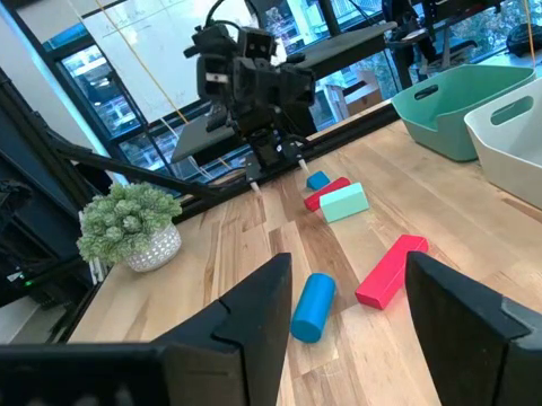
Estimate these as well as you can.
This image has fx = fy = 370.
### Gripper-to-red bar at pixel (x=383, y=282) alignment offset, please.
[A] left 5 centimetres / up 13 centimetres
[B] right 5 centimetres / down 13 centimetres
[C] left 5 centimetres / down 13 centimetres
[D] right 5 centimetres / up 13 centimetres
[B] right 5 centimetres / down 13 centimetres

